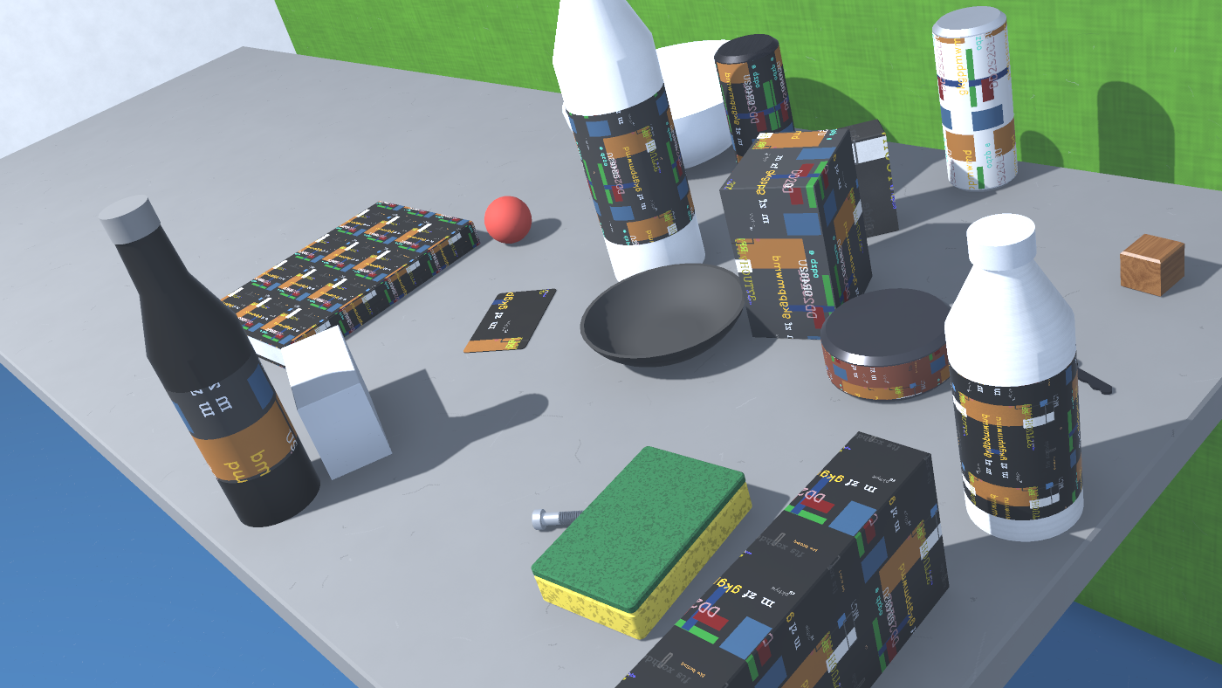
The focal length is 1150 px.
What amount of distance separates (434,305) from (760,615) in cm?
56.7

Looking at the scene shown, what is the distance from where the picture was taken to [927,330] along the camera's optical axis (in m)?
0.71

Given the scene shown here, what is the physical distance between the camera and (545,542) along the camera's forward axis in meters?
0.69

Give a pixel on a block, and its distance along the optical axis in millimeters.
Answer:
(334,402), 776 millimeters

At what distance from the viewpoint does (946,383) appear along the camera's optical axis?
28.23 inches

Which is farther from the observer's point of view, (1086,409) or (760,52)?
(760,52)

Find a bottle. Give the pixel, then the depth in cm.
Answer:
(1014,388), 54.1 cm

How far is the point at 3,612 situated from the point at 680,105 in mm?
1398

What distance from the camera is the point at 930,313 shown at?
28.48 inches

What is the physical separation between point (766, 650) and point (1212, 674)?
93.8cm

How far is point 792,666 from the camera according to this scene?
0.49m

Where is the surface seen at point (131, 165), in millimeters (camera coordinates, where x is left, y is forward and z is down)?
(646, 1543, -240)

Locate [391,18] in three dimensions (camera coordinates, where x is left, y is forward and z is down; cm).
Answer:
(33.0, 172.2, -48.8)

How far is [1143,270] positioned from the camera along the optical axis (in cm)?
73.2

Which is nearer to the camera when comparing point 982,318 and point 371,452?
point 982,318

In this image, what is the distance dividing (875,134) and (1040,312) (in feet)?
1.13

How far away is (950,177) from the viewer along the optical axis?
0.91 meters

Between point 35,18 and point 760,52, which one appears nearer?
point 760,52

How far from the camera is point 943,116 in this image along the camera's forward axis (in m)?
0.89
